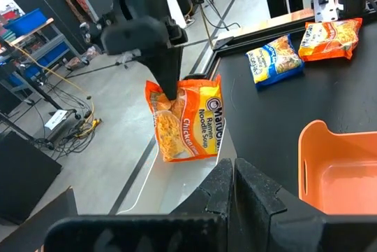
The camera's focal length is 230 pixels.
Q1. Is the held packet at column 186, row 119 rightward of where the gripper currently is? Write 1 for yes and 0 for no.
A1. 0

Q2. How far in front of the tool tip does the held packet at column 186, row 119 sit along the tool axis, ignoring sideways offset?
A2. 0.212m.

